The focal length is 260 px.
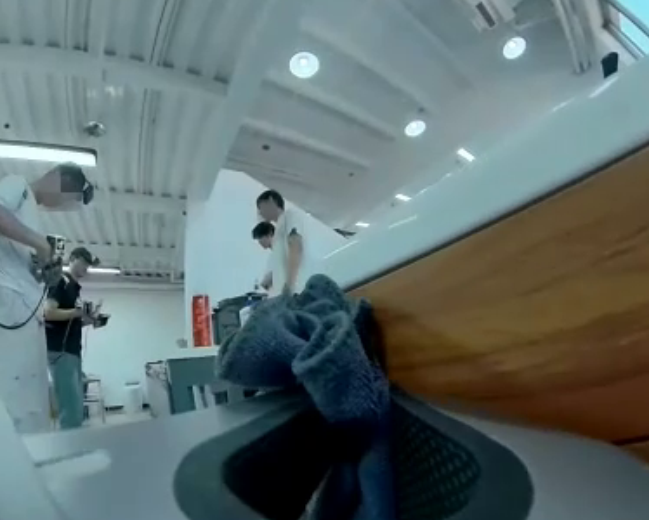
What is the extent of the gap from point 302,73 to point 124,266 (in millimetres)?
5042

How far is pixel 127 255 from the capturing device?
4484 millimetres

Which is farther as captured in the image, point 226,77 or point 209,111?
point 209,111

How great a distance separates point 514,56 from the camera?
3.71 metres

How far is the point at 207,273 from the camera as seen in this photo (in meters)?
3.09

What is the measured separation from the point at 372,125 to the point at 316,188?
3234mm

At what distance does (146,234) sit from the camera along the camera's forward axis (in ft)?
13.84

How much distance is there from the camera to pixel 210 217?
3.47 meters

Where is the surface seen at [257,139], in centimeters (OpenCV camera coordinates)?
(-195.2, -339.6, 707.0)

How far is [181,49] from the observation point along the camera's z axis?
5.381 ft

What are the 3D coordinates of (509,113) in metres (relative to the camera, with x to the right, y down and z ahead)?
(4.490, -3.725, 5.032)

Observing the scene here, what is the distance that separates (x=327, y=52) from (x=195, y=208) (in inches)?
176.34

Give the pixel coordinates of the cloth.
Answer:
(318, 347)

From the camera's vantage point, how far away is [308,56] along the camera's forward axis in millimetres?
4067

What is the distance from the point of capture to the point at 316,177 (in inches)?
360.30

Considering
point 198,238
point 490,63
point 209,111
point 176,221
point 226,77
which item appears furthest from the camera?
point 490,63

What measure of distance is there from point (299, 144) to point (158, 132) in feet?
18.47

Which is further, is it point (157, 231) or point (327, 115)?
point (327, 115)
